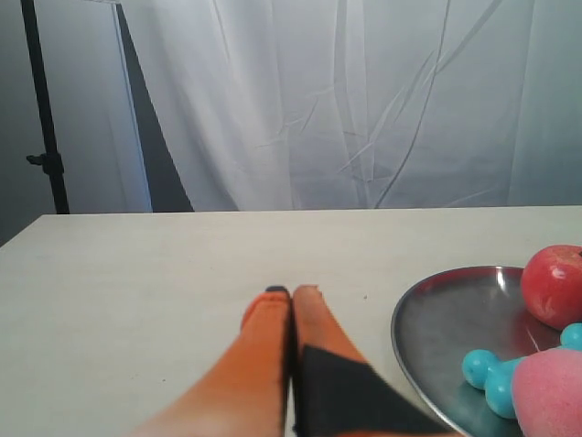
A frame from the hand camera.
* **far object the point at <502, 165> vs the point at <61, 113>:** point at <61, 113>
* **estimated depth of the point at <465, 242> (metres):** 0.650
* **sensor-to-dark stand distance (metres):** 1.023
